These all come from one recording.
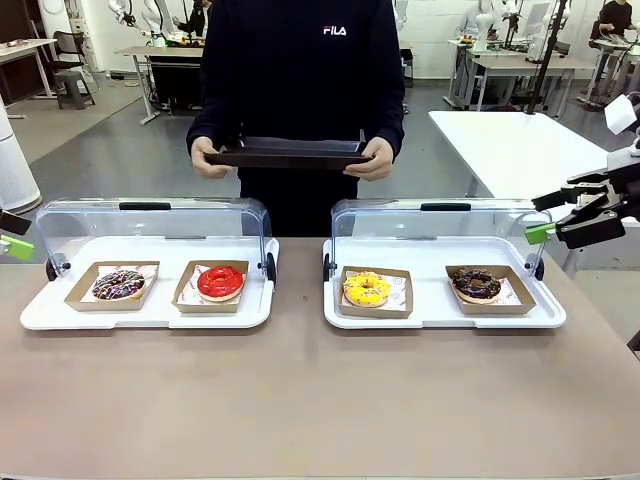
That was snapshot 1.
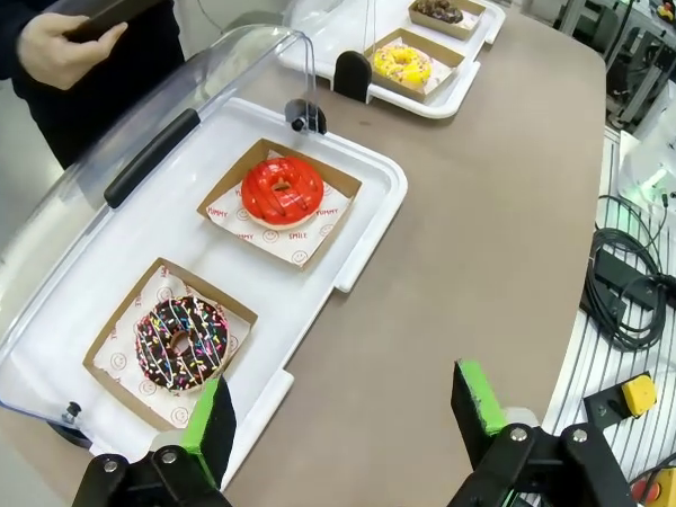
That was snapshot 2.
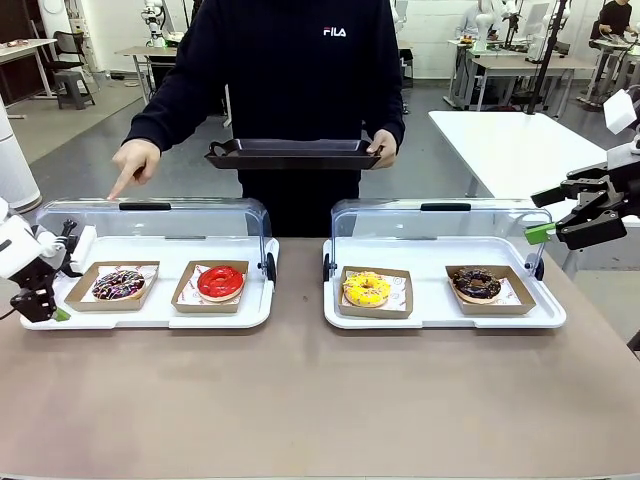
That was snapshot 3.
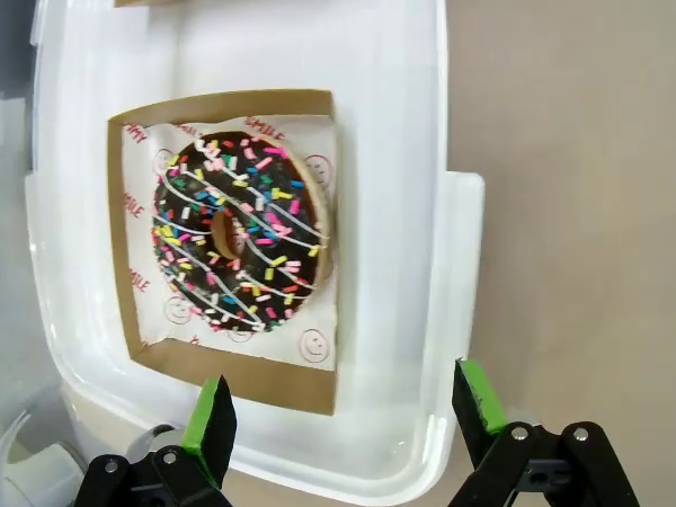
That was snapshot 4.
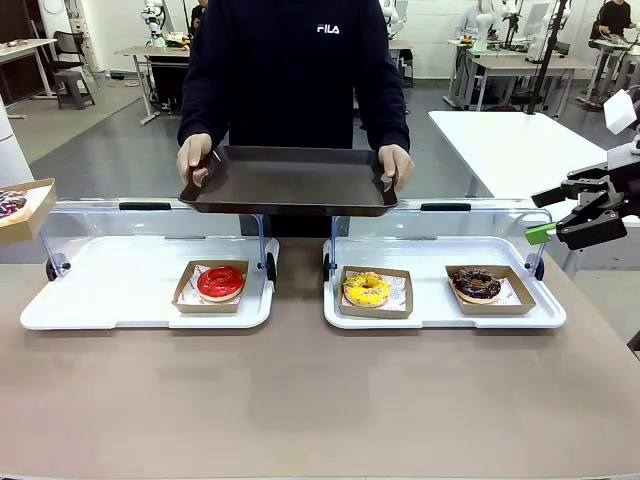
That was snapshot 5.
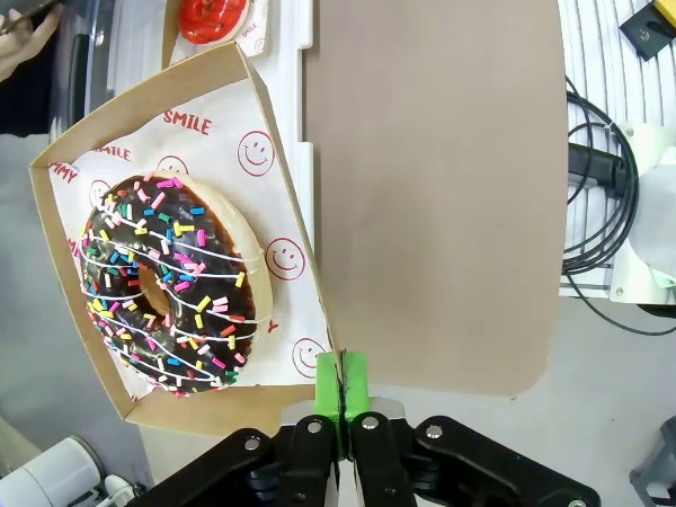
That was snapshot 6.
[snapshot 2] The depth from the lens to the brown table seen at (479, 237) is 47.4 centimetres.
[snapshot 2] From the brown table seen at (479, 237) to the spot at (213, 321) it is 31.8 centimetres.
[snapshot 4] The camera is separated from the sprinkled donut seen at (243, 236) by 16.6 centimetres.
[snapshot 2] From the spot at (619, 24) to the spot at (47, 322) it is 271.2 centimetres.
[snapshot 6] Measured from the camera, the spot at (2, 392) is 266.1 centimetres away.
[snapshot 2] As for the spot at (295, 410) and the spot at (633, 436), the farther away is the spot at (633, 436).
